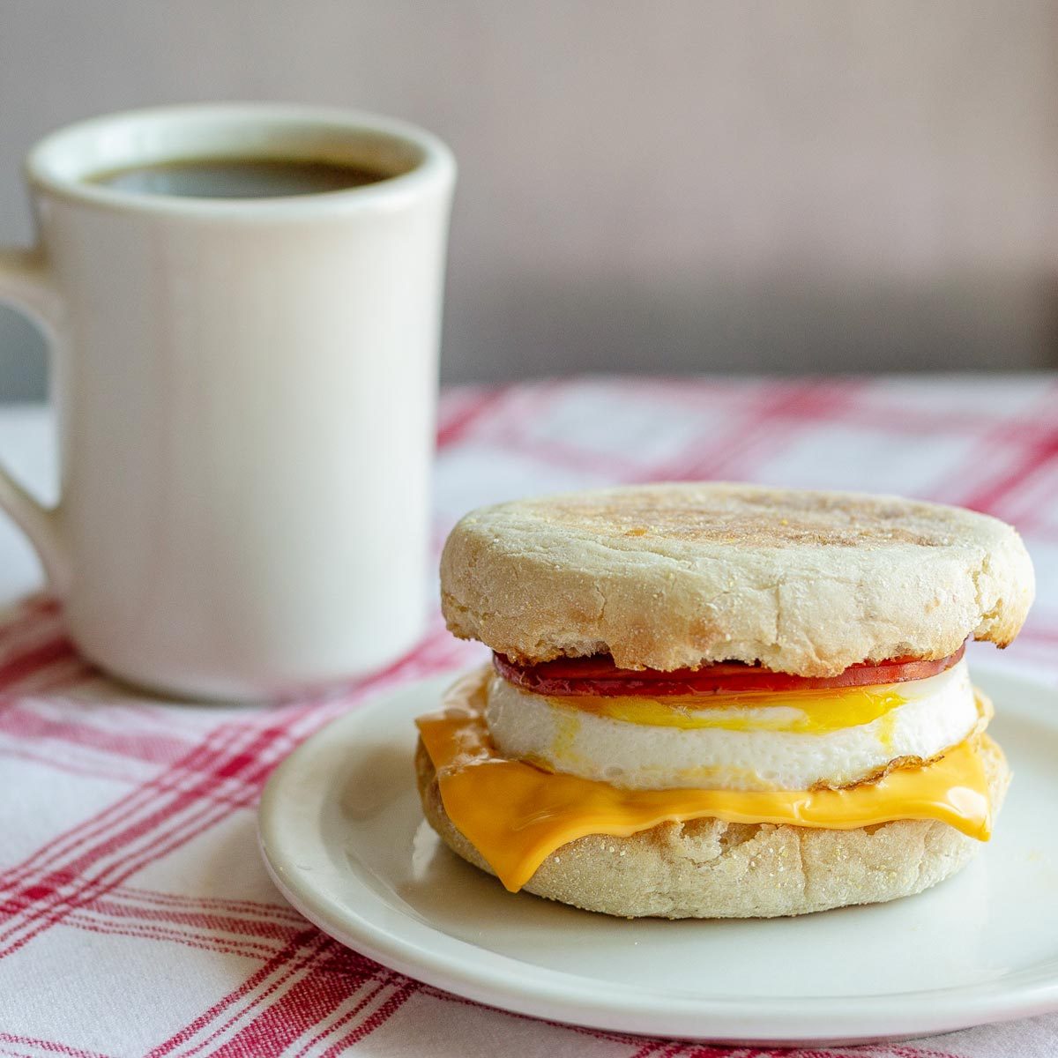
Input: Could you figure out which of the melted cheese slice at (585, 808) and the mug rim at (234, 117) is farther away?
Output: The mug rim is the more distant one.
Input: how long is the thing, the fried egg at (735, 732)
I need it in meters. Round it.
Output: 0.08 meters end to end.
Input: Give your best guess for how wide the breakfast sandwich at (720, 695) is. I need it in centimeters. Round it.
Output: Best guess: 10 centimeters.
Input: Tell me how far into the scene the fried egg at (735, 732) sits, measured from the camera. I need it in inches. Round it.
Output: I'd estimate 14 inches.
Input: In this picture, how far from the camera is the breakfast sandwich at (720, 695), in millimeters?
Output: Approximately 361 millimeters.
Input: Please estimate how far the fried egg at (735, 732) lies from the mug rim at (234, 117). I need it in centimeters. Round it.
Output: It comes to 20 centimeters.
